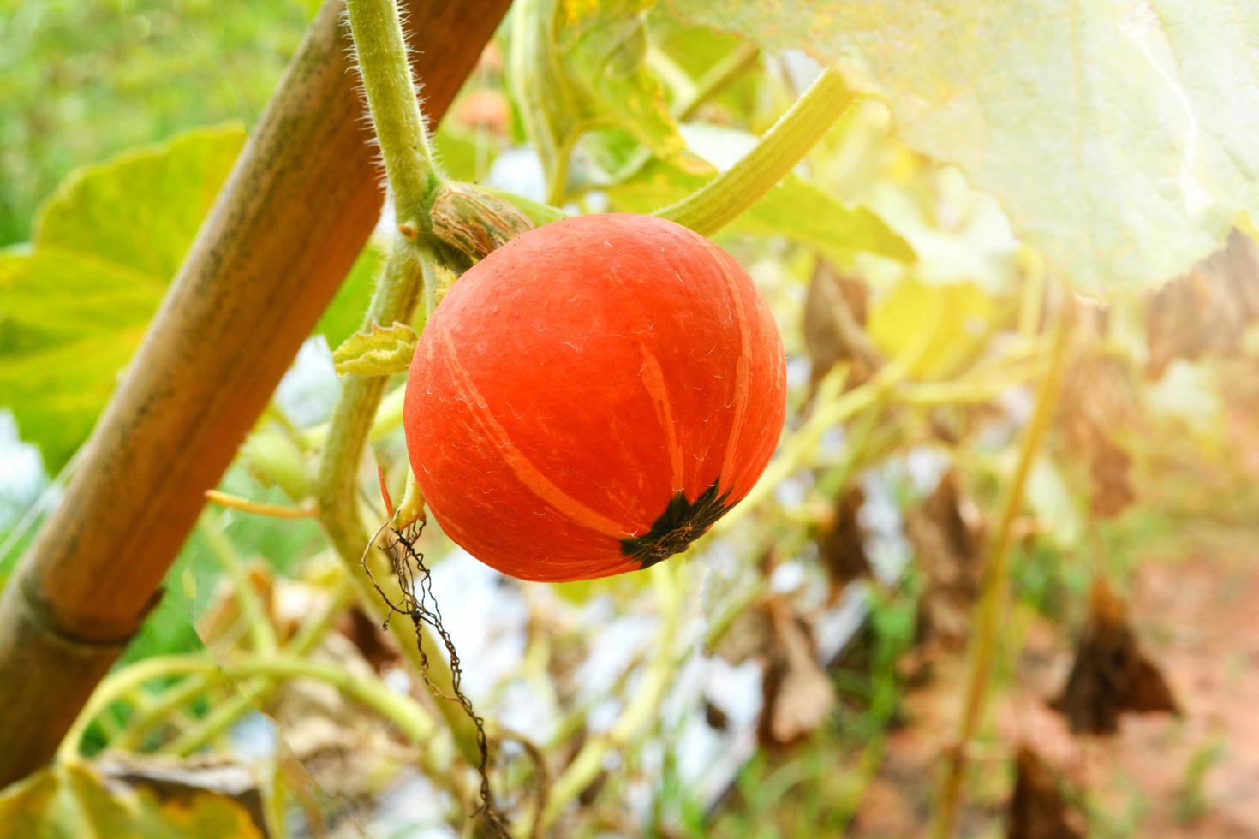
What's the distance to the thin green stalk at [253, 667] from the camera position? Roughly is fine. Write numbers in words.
Seven hundred twenty-five millimetres
